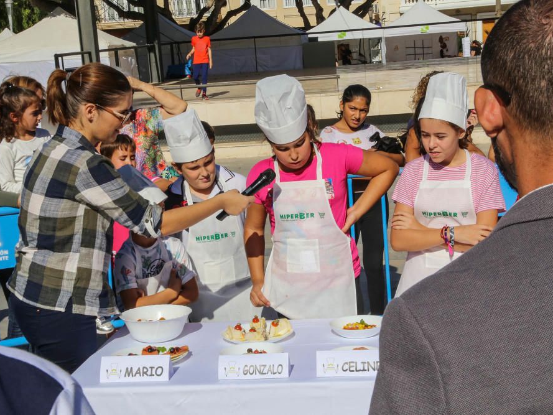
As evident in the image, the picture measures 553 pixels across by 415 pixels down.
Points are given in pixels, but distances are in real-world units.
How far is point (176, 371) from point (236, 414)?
11.9 inches

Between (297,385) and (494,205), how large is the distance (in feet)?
4.21

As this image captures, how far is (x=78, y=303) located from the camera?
2.53 m

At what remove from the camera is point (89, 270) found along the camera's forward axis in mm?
2526

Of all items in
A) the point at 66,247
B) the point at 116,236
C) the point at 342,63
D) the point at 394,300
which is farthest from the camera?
the point at 342,63

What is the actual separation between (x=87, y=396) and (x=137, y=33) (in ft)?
88.1

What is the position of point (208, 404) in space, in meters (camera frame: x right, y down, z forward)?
(-0.24, 0.69, 2.31)

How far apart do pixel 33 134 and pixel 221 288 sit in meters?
1.93

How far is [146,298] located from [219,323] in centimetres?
49

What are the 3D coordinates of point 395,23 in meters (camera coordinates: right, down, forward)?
(5.14, -7.97, 28.31)

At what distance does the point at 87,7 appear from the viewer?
1336 centimetres

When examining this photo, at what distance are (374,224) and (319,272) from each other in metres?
1.42

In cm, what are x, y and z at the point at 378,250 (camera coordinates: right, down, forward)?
(69, 29, 444)

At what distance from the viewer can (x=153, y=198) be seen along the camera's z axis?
308 cm

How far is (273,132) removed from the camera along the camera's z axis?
302 centimetres

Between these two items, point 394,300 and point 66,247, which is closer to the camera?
point 394,300

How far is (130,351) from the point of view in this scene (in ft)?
8.78

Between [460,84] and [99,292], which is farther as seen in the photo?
[460,84]

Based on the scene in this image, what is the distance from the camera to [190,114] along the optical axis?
3.33m

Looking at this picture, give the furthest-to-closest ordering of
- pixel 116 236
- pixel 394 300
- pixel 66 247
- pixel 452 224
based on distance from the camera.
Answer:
1. pixel 116 236
2. pixel 452 224
3. pixel 66 247
4. pixel 394 300

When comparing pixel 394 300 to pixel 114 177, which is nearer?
pixel 394 300

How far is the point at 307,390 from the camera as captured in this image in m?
2.28

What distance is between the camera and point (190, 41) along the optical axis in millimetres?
26376
